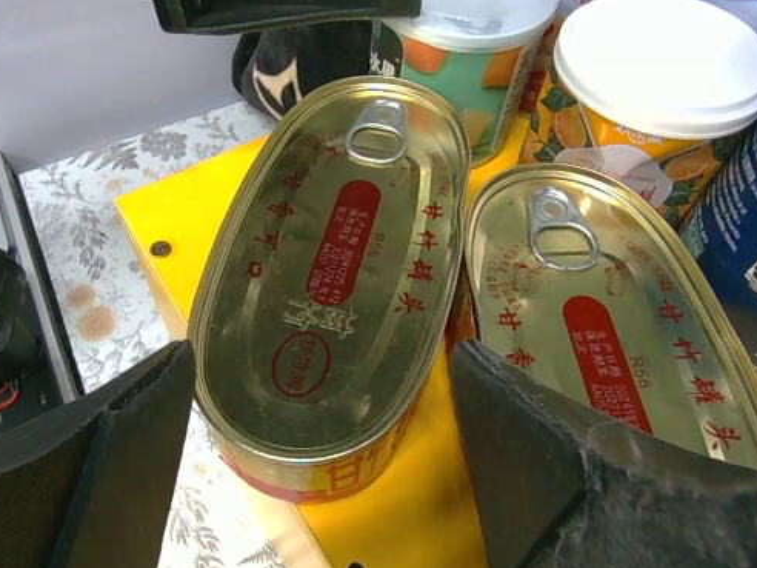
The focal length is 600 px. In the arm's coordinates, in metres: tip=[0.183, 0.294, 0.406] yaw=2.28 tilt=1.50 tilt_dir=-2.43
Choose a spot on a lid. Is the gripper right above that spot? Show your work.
Lid: pixel (665, 63)
Going straight down, the gripper lands at: (324, 369)
Gap right in the image ≈ 0.105 m
Gap up in the image ≈ 0.088 m
Image right, in the arm's axes = (cos(yaw), sin(yaw)) = (cos(2.28), sin(2.28)) = (-0.651, 0.759)
Image up, in the arm's axes = (-sin(yaw), cos(yaw)) = (-0.759, -0.651)
Move = gap right * image right + gap up * image up = 0.105 * (-0.651, 0.759) + 0.088 * (-0.759, -0.651) = (-0.135, 0.022) m
Goal = tip + move = (0.183, 0.294) + (-0.135, 0.022) = (0.048, 0.316) m
Length of the move = sqrt((-0.135)^2 + 0.022^2) = 0.137 m
Lined up (within 0.02 m)? 0.137 >= 0.02, so no
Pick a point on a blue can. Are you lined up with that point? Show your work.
Blue can: pixel (746, 233)
Going straight down, the gripper lands at: (324, 369)
Gap right in the image ≈ 0.126 m
Gap up in the image ≈ 0.043 m
Image right, in the arm's axes = (cos(yaw), sin(yaw)) = (cos(2.28), sin(2.28)) = (-0.651, 0.759)
Image up, in the arm's axes = (-sin(yaw), cos(yaw)) = (-0.759, -0.651)
Move = gap right * image right + gap up * image up = 0.126 * (-0.651, 0.759) + 0.043 * (-0.759, -0.651) = (-0.115, 0.068) m
Goal = tip + move = (0.183, 0.294) + (-0.115, 0.068) = (0.068, 0.362) m
Length of the move = sqrt((-0.115)^2 + 0.068^2) = 0.134 m
Lined up (within 0.02 m)? 0.134 >= 0.02, so no
